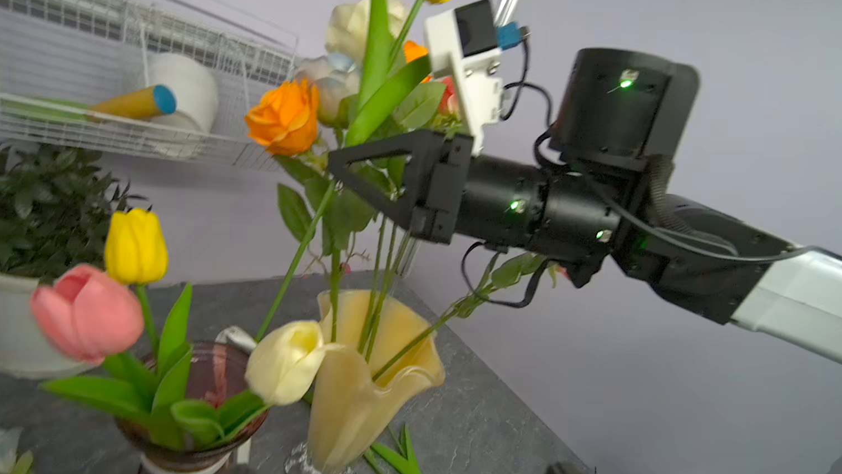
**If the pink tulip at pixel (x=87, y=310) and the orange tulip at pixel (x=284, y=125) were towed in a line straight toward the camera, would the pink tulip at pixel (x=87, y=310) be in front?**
Yes

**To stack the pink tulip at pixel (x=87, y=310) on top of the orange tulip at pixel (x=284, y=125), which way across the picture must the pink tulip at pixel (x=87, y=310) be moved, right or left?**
Right

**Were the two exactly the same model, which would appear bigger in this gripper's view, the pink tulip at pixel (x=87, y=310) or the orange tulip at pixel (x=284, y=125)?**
The pink tulip

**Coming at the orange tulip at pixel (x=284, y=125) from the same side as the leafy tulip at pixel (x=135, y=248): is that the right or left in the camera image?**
Left

